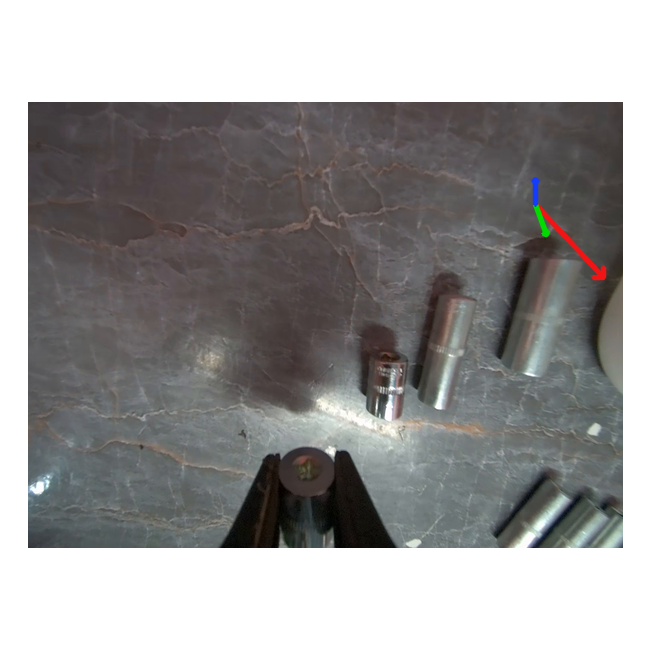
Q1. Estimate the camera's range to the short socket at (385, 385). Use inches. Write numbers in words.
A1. four inches

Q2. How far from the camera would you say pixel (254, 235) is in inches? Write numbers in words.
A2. four inches

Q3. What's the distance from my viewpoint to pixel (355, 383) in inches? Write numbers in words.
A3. five inches

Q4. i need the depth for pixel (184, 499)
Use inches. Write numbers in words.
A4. five inches

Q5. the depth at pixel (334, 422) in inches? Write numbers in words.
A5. five inches

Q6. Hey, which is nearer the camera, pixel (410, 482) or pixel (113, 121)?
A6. pixel (113, 121)

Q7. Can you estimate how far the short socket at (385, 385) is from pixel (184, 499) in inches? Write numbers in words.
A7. five inches

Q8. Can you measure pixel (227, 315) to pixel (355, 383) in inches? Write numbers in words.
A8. three inches

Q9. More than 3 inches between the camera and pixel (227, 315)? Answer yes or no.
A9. yes

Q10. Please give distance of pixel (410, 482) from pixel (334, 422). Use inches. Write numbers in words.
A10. two inches

